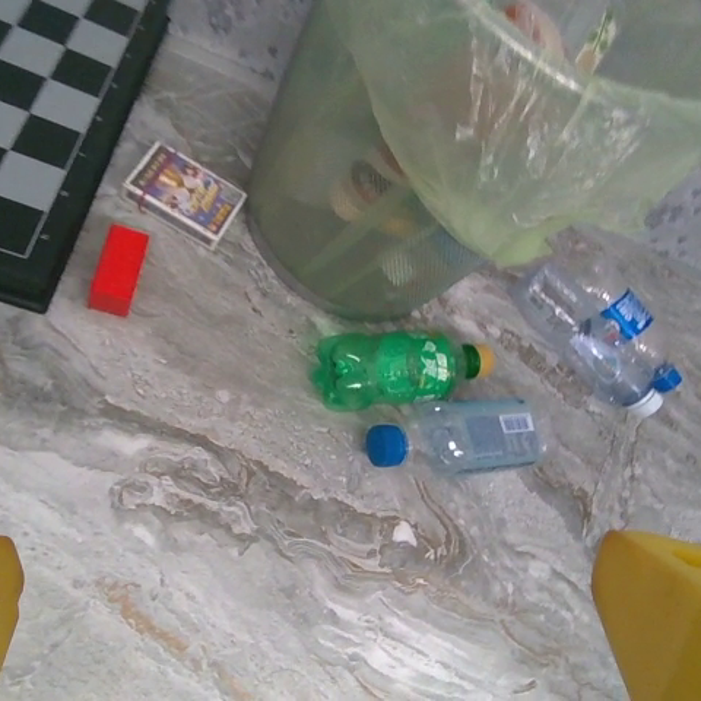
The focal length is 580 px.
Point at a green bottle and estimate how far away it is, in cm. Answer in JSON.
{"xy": [400, 365], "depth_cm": 44.3}
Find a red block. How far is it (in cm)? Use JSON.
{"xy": [124, 247], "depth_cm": 42.4}
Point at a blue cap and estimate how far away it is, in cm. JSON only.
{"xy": [387, 444], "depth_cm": 43.0}
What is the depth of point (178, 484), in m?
0.402
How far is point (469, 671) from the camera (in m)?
0.427
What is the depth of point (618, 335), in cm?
58.4
